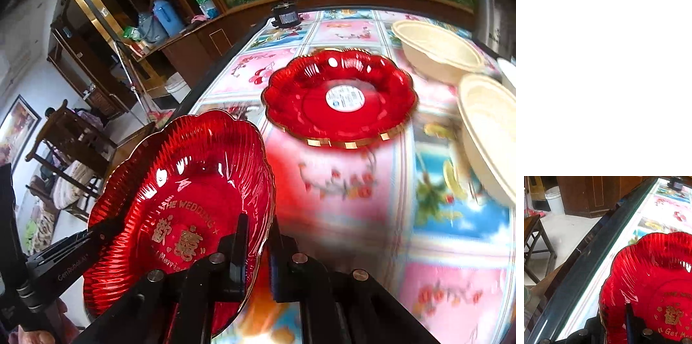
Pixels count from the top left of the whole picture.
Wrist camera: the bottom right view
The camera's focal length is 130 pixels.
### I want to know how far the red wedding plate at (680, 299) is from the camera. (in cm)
~14.5 cm

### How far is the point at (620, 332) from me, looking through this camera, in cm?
~10.5 cm

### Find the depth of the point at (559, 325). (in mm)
~144 mm

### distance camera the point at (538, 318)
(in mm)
~159 mm

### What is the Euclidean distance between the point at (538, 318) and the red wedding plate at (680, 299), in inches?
~8.0 in

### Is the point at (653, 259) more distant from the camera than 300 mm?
No

